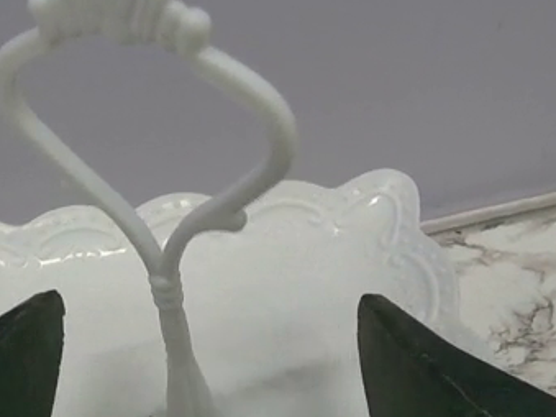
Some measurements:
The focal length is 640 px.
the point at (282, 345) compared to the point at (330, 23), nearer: point at (282, 345)
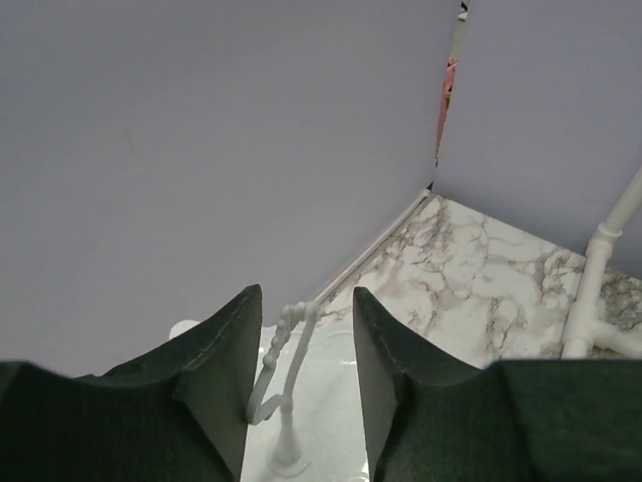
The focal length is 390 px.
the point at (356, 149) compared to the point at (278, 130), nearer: point at (278, 130)
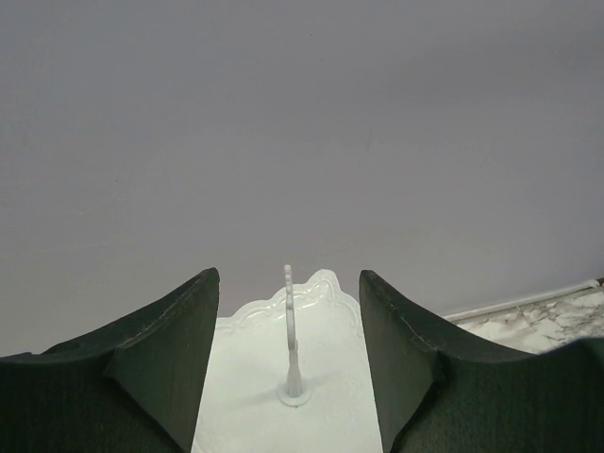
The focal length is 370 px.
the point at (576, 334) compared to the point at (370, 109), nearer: point at (370, 109)
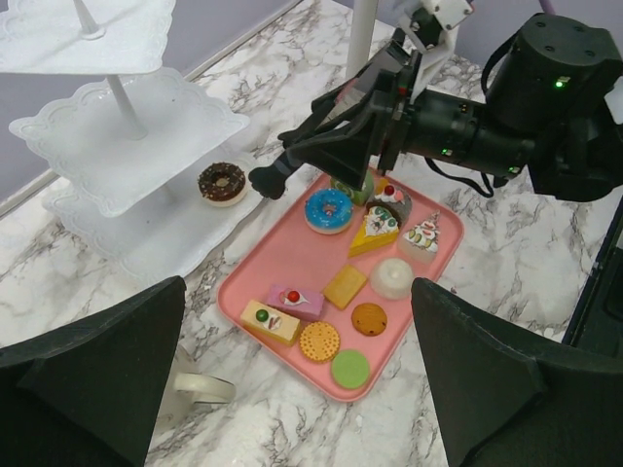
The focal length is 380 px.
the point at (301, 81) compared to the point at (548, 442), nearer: point at (548, 442)
